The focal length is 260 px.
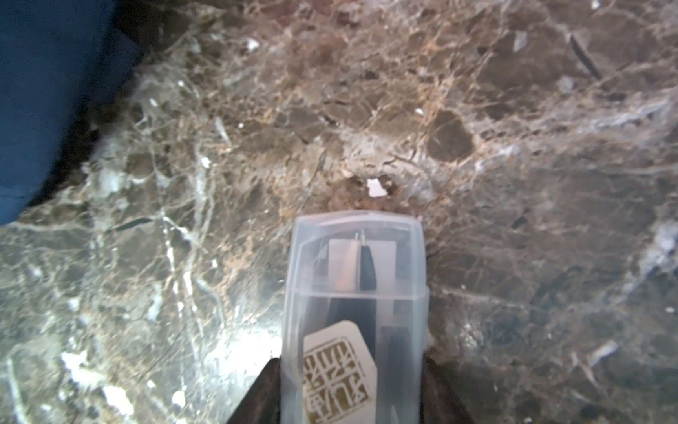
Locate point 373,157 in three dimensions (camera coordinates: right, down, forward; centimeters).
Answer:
(1.3, -1.8, 9.7)

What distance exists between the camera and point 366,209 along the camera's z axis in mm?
98

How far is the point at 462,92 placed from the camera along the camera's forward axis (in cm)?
9.2

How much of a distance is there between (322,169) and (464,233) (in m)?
0.06

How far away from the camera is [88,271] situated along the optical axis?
114 mm

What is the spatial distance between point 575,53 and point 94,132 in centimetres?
18.1

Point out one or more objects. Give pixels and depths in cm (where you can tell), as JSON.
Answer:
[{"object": "small white chip", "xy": [375, 186], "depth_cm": 9.7}, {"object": "clear plastic case", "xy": [354, 304]}, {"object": "white label", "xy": [337, 377], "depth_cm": 7.5}]

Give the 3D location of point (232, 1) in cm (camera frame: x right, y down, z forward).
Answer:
(-3.9, -7.3, 10.2)

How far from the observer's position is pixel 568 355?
9.0 cm

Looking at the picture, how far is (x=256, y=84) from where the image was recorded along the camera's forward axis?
10.2 cm

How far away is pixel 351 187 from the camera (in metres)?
0.10

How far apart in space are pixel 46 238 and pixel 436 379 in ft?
0.53

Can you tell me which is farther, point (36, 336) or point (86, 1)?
point (36, 336)

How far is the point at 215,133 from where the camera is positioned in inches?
4.12

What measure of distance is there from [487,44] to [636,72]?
48 mm

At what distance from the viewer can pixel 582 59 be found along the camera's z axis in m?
0.09

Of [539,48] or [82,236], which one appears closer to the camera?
[539,48]
